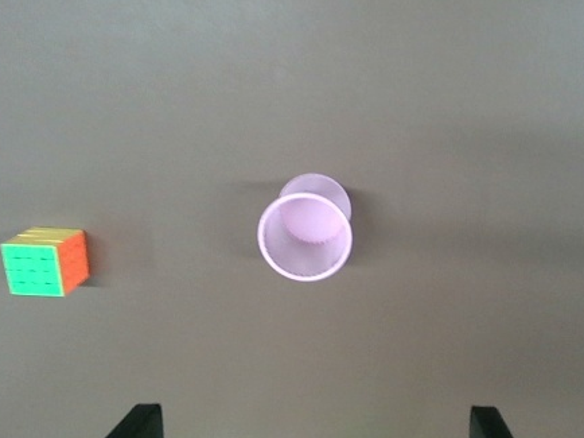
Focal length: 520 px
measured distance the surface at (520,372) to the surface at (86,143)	22.9 inches
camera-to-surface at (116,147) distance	23.9 inches
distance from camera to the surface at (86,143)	24.0 inches
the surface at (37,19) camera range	22.8 inches
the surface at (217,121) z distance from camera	23.0 inches
